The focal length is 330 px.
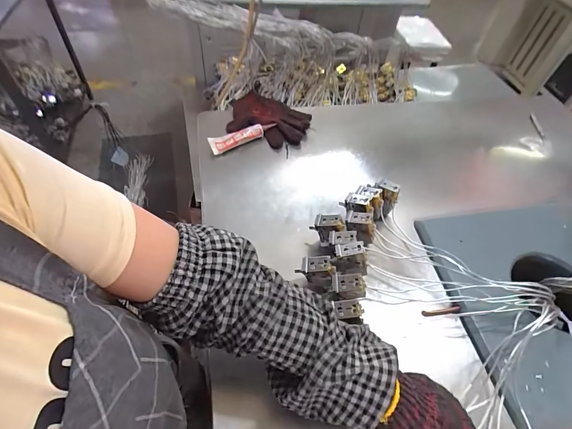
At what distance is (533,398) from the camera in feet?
1.364

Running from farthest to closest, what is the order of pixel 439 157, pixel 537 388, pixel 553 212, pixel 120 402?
pixel 439 157 > pixel 553 212 > pixel 537 388 > pixel 120 402

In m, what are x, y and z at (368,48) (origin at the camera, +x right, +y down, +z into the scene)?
(0.279, -0.564, 1.116)

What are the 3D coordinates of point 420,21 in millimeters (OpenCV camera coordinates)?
(721, -1034, 1762)

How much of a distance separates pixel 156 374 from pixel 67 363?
0.253ft

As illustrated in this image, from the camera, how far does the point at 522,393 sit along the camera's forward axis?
416mm

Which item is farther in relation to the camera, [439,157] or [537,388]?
[439,157]

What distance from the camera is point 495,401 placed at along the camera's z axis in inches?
15.73

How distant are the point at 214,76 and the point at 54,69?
1.197 m

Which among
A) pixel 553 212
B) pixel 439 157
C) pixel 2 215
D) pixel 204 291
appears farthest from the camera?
pixel 439 157

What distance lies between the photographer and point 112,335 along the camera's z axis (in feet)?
0.724

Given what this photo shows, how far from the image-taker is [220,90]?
1115mm

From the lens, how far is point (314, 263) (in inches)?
17.69

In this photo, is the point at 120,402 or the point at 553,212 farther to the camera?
the point at 553,212

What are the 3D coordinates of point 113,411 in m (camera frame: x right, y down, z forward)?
(-0.109, 0.124, 0.207)

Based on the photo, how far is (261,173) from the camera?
2.034ft

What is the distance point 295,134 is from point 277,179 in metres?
0.119

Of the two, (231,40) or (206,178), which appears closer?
(206,178)

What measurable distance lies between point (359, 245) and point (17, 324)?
0.375m

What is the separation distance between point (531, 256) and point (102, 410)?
630 mm

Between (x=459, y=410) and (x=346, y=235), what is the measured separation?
0.240m

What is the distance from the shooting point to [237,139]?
0.639 m

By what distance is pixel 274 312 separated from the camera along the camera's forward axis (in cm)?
30.3
